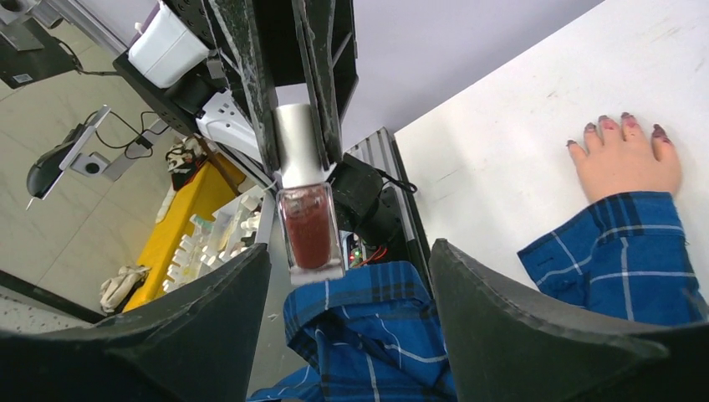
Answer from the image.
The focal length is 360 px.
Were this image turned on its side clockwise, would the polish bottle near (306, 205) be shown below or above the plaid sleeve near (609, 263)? Above.
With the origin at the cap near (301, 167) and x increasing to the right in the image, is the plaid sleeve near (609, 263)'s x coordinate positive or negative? Positive.
